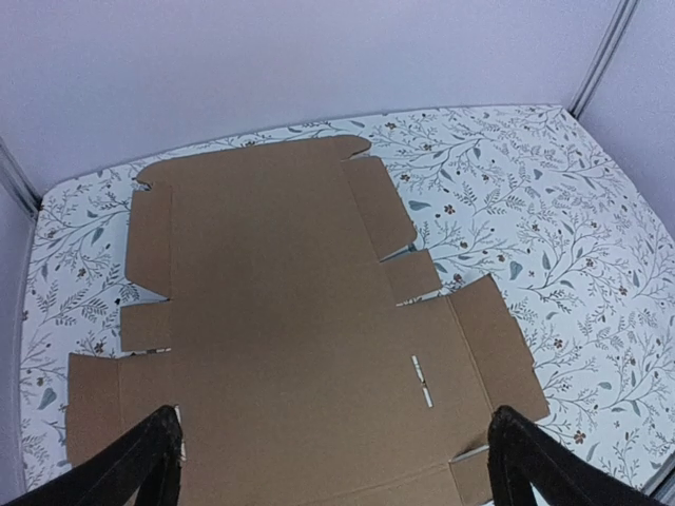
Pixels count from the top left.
Along the camera's viewing axis, point (126,459) is 6 centimeters out.
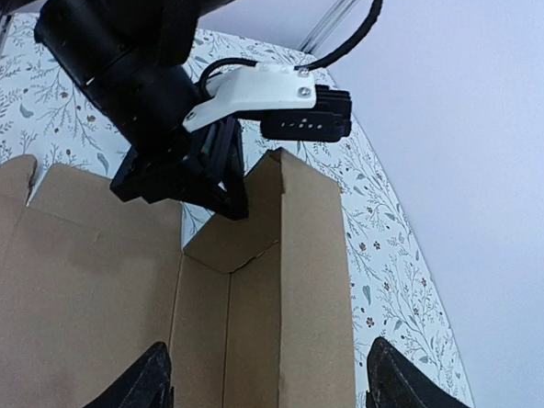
Along the camera's viewing axis, point (416,204) is 60 centimeters out.
